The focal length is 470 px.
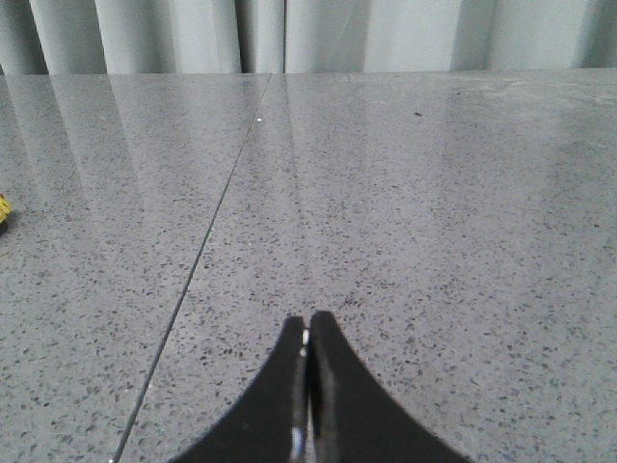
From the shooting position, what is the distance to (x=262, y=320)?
22.1 cm

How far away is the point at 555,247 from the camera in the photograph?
10.62 inches

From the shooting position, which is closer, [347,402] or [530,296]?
[347,402]

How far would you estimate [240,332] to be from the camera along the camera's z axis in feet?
0.705

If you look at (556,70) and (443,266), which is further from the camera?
(556,70)

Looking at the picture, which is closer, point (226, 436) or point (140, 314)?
point (226, 436)

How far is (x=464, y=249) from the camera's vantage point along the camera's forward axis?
26.9cm

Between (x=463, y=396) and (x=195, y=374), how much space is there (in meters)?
0.106

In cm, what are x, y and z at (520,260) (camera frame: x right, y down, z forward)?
(11.6, 2.2, 25.9)

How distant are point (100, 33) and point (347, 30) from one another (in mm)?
350

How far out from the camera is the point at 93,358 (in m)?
0.203

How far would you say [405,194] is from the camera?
1.085 feet

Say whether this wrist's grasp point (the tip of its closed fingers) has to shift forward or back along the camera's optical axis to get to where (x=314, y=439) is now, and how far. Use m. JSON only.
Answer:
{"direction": "back", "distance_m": 0.021}

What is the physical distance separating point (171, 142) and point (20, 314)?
0.232 meters

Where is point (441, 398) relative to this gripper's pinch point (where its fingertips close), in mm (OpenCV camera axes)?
(49, 36, 66)

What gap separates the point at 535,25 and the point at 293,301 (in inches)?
22.84

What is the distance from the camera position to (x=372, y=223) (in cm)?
29.7

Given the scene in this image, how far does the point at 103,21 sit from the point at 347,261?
1.816ft

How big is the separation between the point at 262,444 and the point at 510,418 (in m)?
0.142

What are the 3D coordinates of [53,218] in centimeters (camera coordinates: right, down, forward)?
(-16.3, -0.1, 30.9)

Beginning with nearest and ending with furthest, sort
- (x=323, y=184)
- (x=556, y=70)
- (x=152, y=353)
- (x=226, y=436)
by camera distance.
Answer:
(x=226, y=436) → (x=152, y=353) → (x=323, y=184) → (x=556, y=70)

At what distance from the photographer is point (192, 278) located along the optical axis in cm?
25.1

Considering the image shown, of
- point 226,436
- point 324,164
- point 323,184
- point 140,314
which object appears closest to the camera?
point 226,436

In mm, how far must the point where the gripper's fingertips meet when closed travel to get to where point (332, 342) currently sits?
22

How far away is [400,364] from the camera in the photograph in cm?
19.7

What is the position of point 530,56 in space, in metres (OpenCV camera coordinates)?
(0.304, -0.221, 0.647)

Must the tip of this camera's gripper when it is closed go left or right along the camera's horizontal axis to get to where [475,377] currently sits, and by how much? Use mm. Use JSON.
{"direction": "right", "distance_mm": 65}
